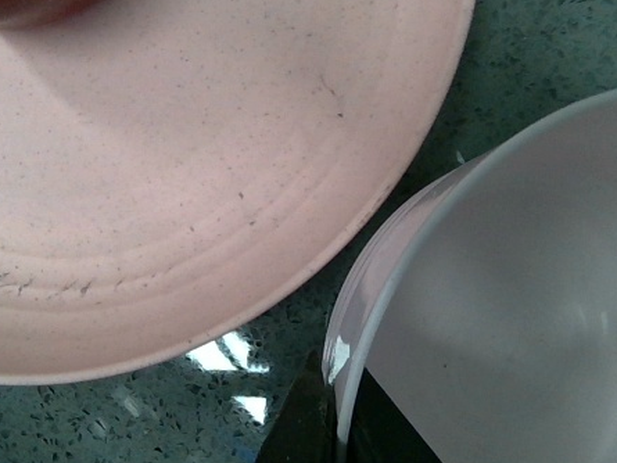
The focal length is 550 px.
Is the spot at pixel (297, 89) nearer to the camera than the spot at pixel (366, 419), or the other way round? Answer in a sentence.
The spot at pixel (366, 419) sits closer.
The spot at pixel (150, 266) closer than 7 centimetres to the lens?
nope
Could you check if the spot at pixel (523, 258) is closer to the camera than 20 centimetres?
yep
